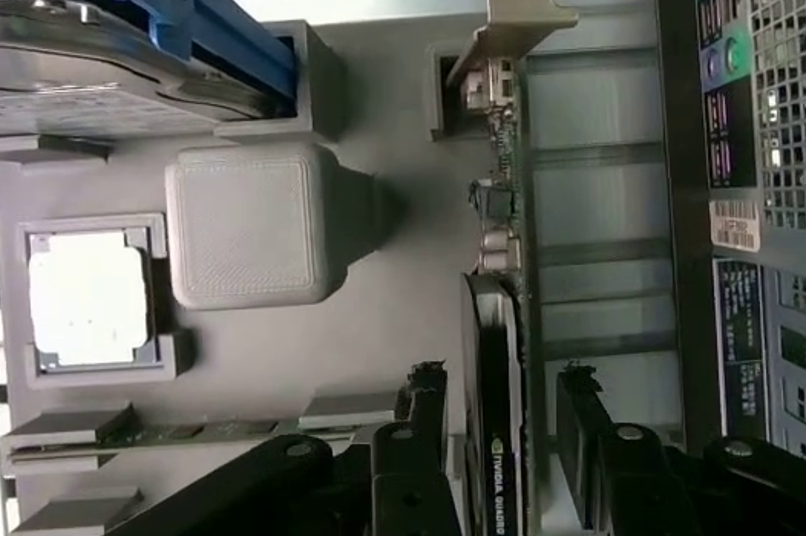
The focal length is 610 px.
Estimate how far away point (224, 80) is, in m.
0.16
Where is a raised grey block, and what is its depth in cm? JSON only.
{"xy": [250, 224], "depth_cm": 10.3}
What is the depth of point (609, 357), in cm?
25.0
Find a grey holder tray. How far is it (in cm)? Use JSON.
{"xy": [365, 342], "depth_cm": 24.4}
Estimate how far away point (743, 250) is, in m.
0.21
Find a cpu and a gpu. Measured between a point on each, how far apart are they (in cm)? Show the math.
Cpu: pixel (91, 303), depth: about 22.6 cm
Gpu: pixel (495, 446), depth: about 17.1 cm
Gap across the image: about 15.4 cm
Depth gap = 22.6 - 17.1 = 5.5 cm
Distance = sqrt(gap across the image^2 + depth gap^2) = sqrt(15.4^2 + 5.5^2) = 16.4 cm
